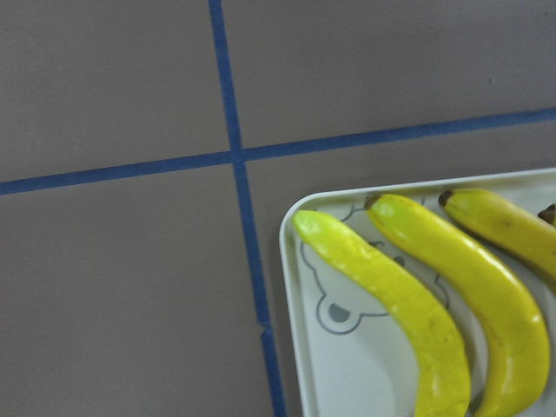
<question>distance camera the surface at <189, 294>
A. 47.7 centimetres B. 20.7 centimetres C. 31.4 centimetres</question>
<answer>C.</answer>
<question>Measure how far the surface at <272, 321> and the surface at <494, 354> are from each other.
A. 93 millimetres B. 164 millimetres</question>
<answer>B.</answer>
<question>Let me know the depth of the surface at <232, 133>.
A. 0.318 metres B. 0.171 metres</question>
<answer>A.</answer>
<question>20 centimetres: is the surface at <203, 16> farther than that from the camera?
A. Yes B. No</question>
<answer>A.</answer>
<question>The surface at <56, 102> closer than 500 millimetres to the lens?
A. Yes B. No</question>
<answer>A.</answer>
